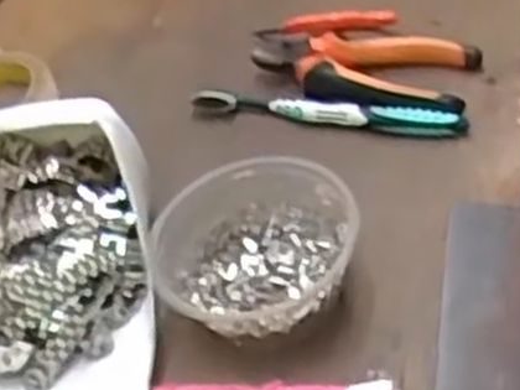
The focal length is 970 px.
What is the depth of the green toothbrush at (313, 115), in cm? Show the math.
Edges: (192, 105), (468, 126)
Physical size across the line of sight ≈ 17.8 cm
Apparent size = √((468 − 192)² + (126 − 105)²) = 277 px
Distance from the camera = focal length × physical size / apparent size = 970 × 17.8 / 277 = 62.3 cm
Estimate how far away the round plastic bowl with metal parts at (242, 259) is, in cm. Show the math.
Edges: (150, 247), (355, 247)
Physical size across the line of sight ≈ 10.7 cm
Apparent size = 355 − 150 = 205 px
Distance from the camera = focal length × physical size / apparent size = 970 × 10.7 / 205 = 50.6 cm
